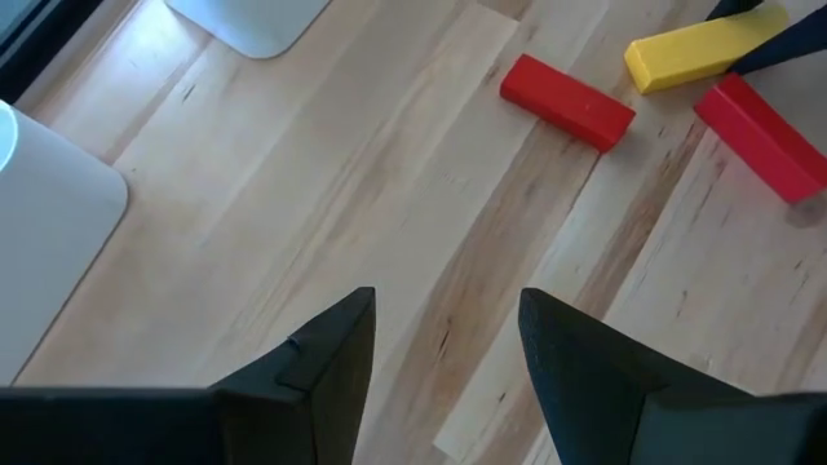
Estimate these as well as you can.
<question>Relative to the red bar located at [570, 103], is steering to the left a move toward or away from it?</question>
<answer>Away from</answer>
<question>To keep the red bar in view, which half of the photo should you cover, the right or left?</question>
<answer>Left</answer>
